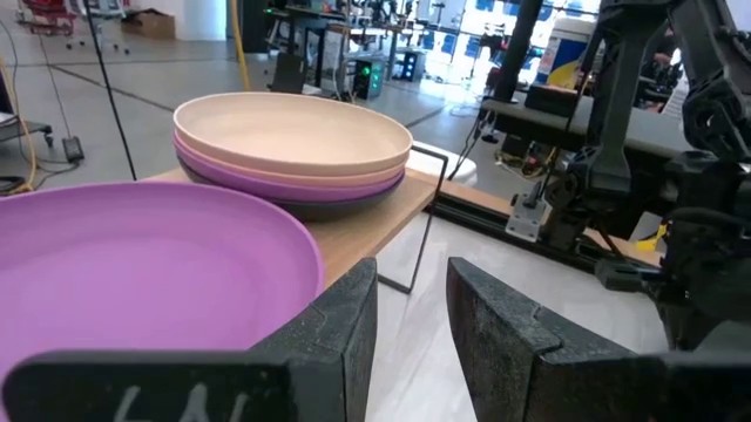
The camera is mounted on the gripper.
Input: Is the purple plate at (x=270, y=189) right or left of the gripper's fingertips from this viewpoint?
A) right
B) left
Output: B
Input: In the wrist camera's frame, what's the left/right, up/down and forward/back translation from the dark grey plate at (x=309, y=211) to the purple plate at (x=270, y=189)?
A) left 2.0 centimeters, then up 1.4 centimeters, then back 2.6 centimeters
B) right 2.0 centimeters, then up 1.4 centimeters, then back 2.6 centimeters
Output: A
